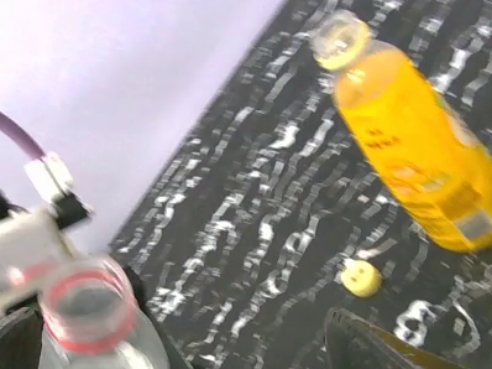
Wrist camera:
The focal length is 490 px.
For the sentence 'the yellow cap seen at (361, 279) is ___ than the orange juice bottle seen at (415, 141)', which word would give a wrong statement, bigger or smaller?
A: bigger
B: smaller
A
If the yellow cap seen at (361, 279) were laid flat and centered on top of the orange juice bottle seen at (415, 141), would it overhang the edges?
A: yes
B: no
B
